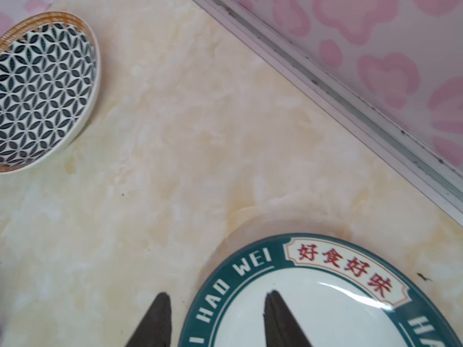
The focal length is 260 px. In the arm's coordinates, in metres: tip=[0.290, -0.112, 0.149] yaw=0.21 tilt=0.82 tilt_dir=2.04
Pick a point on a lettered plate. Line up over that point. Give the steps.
Lettered plate: pixel (384, 342)
Spot straight below the gripper: (256, 276)
Gap right in the image ≈ 0.091 m
Gap up in the image ≈ -0.039 m
Image right, in the arm's axes = (cos(yaw), sin(yaw)) = (cos(0.21), sin(0.21)) = (0.978, 0.208)
Image up, in the arm's axes = (-sin(yaw), cos(yaw)) = (-0.208, 0.978)
Move = gap right × image right + gap up × image up = 0.091 × (0.978, 0.208) + (-0.039) × (-0.208, 0.978) = (0.097, -0.019) m
Target = tip + move = (0.290, -0.112) + (0.097, -0.019) = (0.387, -0.131) m
Distance to move = √(0.097² + (-0.019)²) = 0.099 m
Lined up already (within 0.02 m)? 0.099 ≥ 0.02, so no
